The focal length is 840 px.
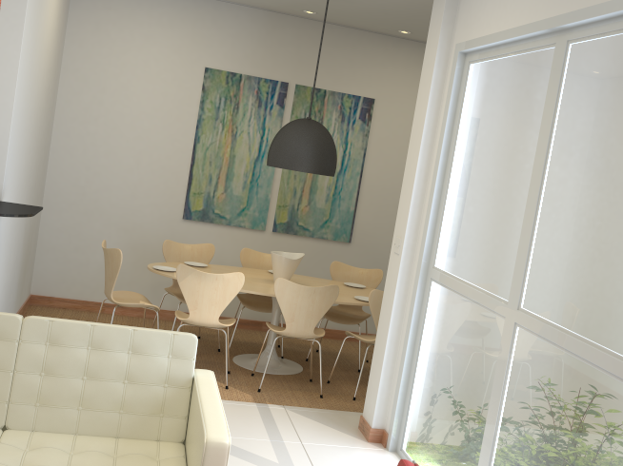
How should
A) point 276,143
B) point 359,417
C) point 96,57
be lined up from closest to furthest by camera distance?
point 359,417, point 276,143, point 96,57

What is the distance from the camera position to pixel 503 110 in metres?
4.67

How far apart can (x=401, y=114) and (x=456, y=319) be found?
13.6 feet

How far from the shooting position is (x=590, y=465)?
10.9ft

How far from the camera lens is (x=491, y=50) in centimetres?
494

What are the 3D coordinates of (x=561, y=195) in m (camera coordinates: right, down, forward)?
(1.16, -0.18, 3.88)

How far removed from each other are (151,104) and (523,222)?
4.93 metres

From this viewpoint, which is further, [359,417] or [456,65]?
[359,417]

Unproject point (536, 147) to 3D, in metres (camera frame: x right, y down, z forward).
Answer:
(1.13, -0.43, 4.17)

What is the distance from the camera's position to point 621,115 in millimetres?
3470

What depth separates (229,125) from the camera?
8.36 metres

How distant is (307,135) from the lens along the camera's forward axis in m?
6.96

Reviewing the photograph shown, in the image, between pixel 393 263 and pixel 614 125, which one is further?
pixel 393 263

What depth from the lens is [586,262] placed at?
3581 millimetres

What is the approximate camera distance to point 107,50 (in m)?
8.09

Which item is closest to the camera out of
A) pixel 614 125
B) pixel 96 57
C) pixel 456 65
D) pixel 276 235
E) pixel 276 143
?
pixel 614 125

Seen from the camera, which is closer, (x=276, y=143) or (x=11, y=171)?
(x=11, y=171)

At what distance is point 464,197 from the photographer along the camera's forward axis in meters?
5.06

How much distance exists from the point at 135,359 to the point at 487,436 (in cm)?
180

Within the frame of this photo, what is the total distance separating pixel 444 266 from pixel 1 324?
2630 mm

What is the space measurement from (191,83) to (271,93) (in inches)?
30.6

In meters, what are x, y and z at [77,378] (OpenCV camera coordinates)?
(-1.05, 0.66, 3.84)

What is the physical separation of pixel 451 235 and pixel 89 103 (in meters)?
4.36
